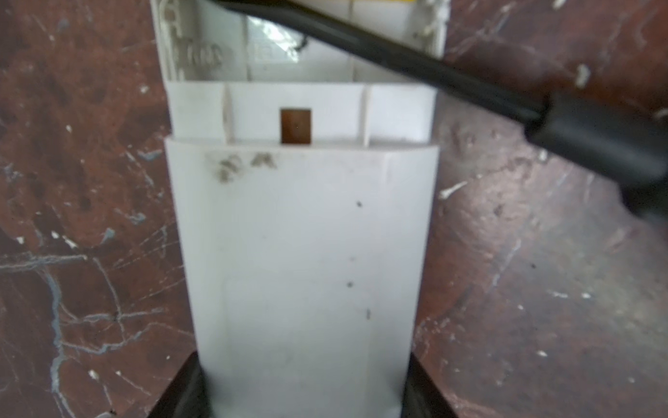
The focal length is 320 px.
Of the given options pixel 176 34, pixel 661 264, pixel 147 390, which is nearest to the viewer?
pixel 176 34

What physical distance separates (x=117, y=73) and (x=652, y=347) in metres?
0.146

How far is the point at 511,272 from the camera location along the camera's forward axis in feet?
0.277

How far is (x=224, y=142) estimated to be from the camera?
5.9 centimetres

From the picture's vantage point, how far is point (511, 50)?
2.54 inches

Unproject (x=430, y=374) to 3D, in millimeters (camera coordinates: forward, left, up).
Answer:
(102, -28, -45)

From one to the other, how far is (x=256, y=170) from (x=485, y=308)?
0.069m

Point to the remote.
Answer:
(297,249)

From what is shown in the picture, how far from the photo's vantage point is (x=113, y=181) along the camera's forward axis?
0.088m

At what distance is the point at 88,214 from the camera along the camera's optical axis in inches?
3.70

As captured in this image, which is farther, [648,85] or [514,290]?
[514,290]

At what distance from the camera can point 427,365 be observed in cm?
10.1

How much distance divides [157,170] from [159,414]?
54 mm

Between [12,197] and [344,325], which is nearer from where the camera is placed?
[344,325]

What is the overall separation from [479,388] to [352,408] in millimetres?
42

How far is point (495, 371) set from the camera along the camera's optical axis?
0.322 feet

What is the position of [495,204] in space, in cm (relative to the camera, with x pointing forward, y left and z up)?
(7.8, -3.6, 0.1)

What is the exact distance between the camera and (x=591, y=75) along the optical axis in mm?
65
